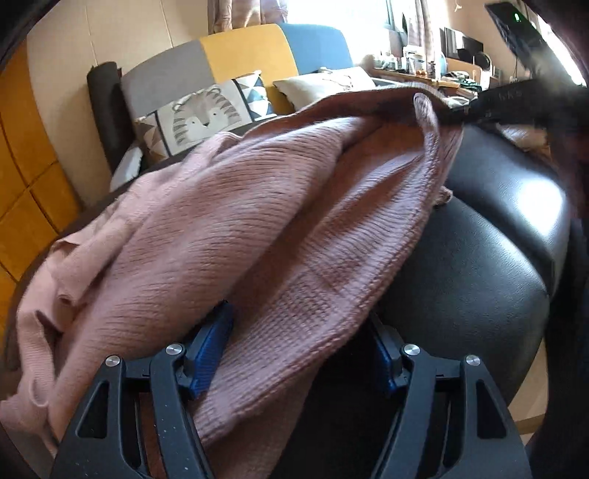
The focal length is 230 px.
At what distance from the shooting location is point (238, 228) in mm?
88

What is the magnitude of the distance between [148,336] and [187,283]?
2.9 cm

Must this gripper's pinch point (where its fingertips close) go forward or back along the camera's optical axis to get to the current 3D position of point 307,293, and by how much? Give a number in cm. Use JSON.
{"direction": "back", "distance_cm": 4.7}

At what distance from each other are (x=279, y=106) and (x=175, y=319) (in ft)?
3.165

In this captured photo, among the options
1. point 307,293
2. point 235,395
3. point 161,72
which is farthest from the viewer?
point 161,72

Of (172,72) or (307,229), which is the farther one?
(172,72)

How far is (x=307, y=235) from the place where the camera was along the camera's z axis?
98 millimetres

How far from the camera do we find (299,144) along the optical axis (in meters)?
0.108

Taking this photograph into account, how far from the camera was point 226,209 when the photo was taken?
0.094 meters

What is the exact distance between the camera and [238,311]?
91mm

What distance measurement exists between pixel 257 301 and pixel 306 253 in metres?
0.028

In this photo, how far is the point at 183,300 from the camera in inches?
3.12

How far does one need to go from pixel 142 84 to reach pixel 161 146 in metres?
0.330

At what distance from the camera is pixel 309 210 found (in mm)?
107

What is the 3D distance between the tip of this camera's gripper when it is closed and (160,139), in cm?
78.2

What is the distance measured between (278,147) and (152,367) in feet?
0.360

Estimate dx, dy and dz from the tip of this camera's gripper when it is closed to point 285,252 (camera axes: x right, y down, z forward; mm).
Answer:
(-2, -32, -33)

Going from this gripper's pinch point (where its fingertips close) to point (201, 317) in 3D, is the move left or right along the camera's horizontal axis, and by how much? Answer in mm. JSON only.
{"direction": "left", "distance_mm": 36}

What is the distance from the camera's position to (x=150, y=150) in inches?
25.65

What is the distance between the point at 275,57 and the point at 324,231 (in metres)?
1.027

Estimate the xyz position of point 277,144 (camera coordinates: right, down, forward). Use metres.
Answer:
(-0.007, -0.051, 0.107)

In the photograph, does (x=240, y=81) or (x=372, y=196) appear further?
(x=240, y=81)

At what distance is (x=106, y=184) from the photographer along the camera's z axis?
0.873 m

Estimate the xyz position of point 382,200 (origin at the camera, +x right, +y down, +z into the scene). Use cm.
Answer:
(4.2, -2.0, 9.6)

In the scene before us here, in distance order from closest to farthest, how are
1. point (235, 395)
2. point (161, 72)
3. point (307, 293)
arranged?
point (235, 395), point (307, 293), point (161, 72)

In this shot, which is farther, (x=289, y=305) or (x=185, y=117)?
(x=185, y=117)

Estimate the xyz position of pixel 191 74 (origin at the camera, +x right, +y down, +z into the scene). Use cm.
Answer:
(-39.3, -67.8, 64.5)
